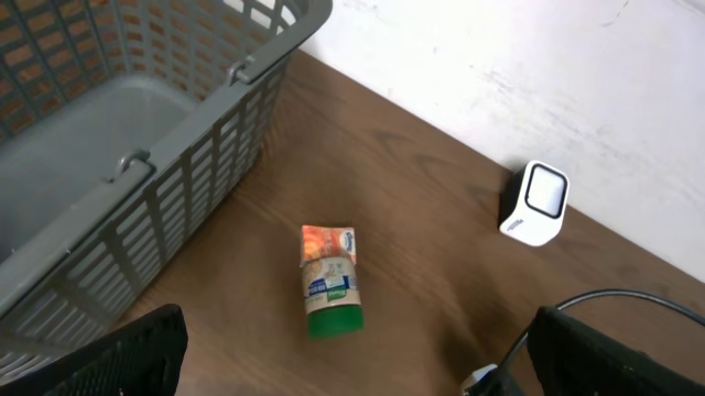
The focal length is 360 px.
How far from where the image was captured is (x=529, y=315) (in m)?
0.560

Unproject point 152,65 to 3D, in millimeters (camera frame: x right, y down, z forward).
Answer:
(-284, -186, 497)

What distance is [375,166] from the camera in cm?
61.1

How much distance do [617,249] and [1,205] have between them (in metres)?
0.962

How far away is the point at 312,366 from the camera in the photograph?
42.8 centimetres

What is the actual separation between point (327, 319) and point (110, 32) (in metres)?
0.450

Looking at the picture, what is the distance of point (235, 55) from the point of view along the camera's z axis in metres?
0.432

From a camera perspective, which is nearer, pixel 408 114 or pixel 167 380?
pixel 167 380

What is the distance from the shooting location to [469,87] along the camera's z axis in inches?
24.58

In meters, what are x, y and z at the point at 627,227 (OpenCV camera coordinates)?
(0.541, 0.057, 0.705)

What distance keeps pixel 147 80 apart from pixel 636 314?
89.5 cm

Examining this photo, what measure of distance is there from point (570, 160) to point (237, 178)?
577 millimetres

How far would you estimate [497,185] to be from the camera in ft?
2.246

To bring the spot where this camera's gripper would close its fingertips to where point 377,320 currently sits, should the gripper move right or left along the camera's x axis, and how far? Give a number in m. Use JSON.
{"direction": "right", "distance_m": 0.030}

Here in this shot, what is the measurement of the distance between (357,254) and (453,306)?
162mm

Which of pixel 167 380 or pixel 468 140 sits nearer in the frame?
pixel 167 380

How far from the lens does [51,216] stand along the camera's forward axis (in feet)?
1.308

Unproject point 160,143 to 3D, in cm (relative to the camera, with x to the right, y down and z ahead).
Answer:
(-11.4, -3.2, 20.8)

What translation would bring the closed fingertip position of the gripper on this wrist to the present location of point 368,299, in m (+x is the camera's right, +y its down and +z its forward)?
(0.019, 0.106, 0.396)

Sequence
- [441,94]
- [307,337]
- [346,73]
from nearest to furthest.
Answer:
[307,337]
[441,94]
[346,73]

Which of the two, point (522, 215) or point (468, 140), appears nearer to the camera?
point (522, 215)

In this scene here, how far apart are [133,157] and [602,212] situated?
80.0 centimetres

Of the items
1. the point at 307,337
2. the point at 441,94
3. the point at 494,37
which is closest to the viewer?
the point at 307,337

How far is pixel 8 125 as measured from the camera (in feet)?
1.315

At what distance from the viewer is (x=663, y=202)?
25.12 inches

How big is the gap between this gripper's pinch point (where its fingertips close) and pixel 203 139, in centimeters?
22.4

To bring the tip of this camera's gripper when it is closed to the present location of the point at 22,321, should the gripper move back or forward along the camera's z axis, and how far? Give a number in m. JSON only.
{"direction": "forward", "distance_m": 0.102}
